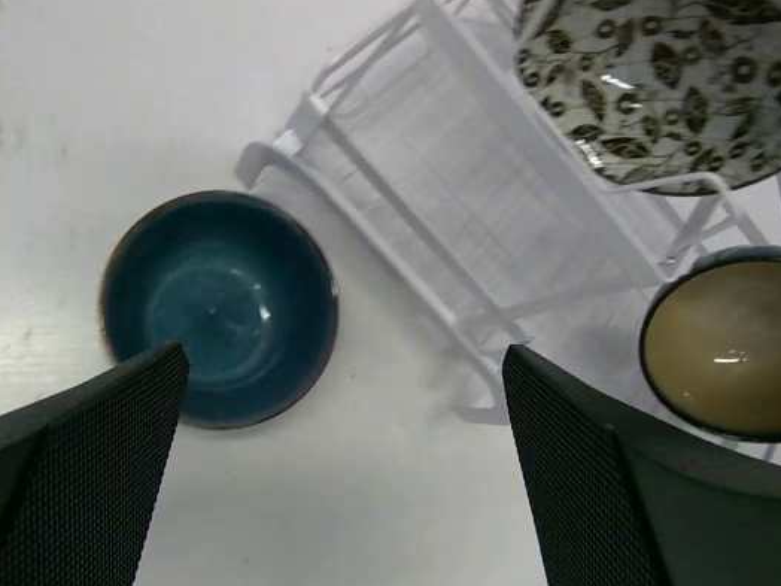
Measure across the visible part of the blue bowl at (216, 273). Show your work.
Physical span ≈ 13.7 cm
Opposite edges: (134, 226), (312, 385)
Span in the image = √((312 - 134)² + (385 - 226)²) = 239 px
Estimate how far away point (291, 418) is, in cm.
40.7
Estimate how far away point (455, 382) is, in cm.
46.9
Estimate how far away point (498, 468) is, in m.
0.47
